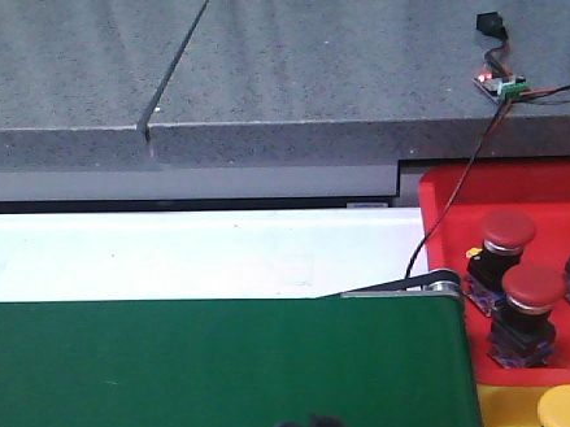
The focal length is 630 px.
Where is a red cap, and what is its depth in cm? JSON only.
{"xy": [508, 227], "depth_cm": 44.1}
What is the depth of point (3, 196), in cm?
63.1
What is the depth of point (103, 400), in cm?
37.1
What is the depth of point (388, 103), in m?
0.547
